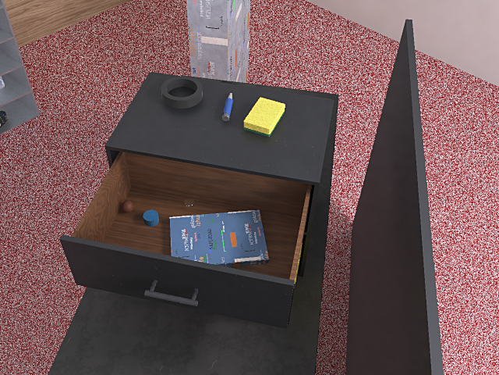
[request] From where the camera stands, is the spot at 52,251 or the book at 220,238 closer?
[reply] the book at 220,238
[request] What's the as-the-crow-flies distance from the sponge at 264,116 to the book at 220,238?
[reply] 30 cm
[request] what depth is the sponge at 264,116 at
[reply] 123 cm
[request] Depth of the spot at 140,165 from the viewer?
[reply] 126 cm
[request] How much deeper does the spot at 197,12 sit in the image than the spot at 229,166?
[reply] 113 cm
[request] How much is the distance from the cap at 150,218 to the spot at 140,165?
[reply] 13 cm
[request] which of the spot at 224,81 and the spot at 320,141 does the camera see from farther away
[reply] the spot at 224,81
